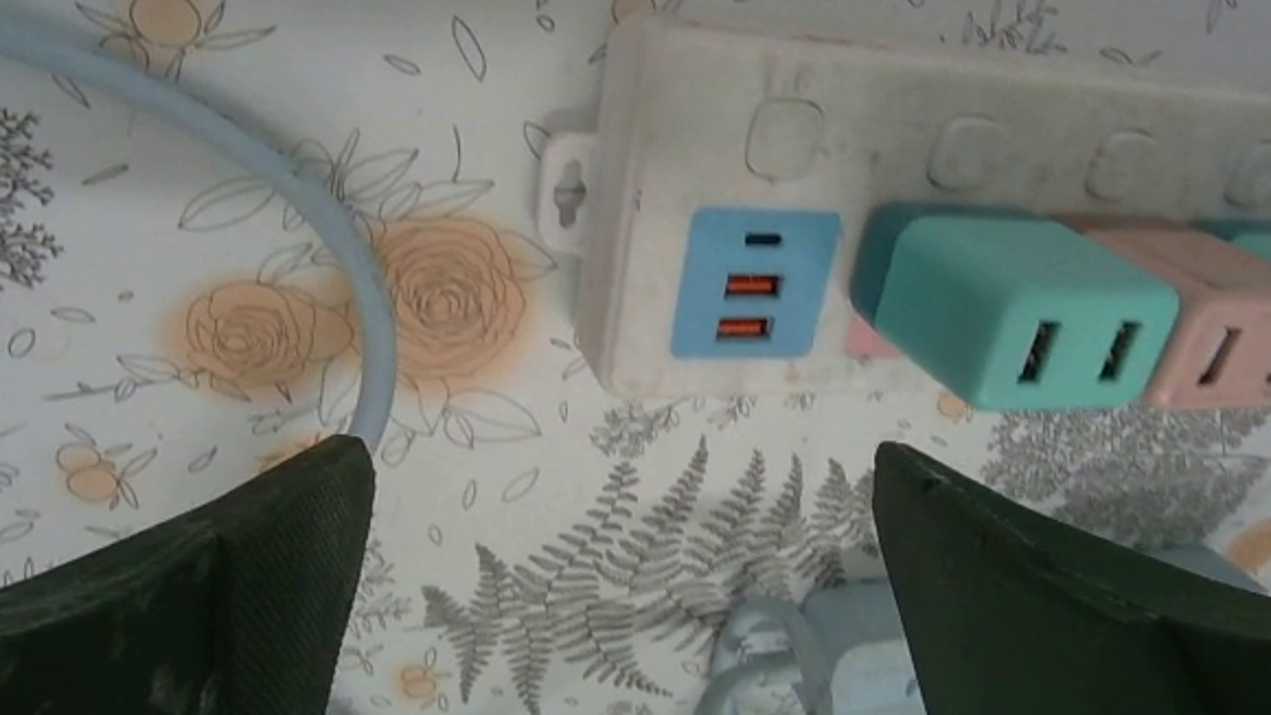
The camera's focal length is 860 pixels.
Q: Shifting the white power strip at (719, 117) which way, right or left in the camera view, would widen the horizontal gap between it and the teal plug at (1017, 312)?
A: Left.
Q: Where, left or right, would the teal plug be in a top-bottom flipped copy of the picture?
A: Right.
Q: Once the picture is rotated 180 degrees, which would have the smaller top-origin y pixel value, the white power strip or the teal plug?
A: The teal plug.
